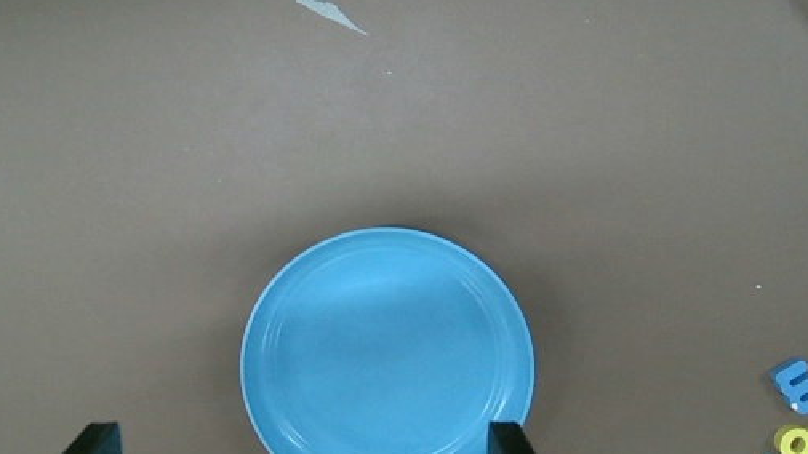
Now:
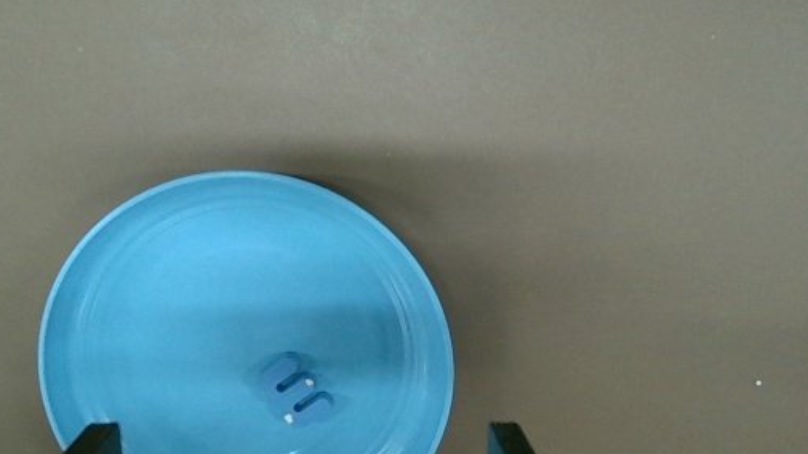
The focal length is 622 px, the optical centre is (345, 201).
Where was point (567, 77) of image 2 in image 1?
[550, 109]
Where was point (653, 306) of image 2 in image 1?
[664, 250]
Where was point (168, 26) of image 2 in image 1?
[273, 151]
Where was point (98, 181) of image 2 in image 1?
[250, 267]
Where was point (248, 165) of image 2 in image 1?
[349, 228]
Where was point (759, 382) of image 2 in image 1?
[764, 286]
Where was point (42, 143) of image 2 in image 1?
[207, 251]
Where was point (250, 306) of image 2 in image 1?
[376, 326]
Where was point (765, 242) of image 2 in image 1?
[730, 182]
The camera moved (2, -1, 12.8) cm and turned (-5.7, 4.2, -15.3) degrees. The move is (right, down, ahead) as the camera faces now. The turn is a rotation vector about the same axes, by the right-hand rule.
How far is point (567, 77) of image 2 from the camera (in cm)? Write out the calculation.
In image 1: (550, 109)
Lens distortion: small
With the camera's turn undone = (550, 109) rotated by (5.7, -4.2, 15.3) degrees = (529, 100)
Shift in x = 529 − 567 = -38 px
Pixels from centre = 529 − 345 = 184 px
Depth = (focal length × move right − pixels from centre × move ahead) ÷ shift = (622 × 2 − 184 × 12.8) ÷ (-38) = (1244 − 2355.2) ÷ (-38) = -1111.2 ÷ (-38) = 29.2 cm
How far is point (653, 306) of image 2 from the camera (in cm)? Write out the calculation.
In image 1: (664, 250)
Lens distortion: small
With the camera's turn undone = (664, 250) rotated by (5.7, -4.2, 15.3) degrees = (591, 261)
Shift in x = 591 − 653 = -62 px
Pixels from centre = 591 − 345 = 246 px
Depth = (focal length × move right − pixels from centre × move ahead) ÷ shift = (622 × 2 − 246 × 12.8) ÷ (-62) = (1244 − 3148.8) ÷ (-62) = -1904.8 ÷ (-62) = 30.7 cm
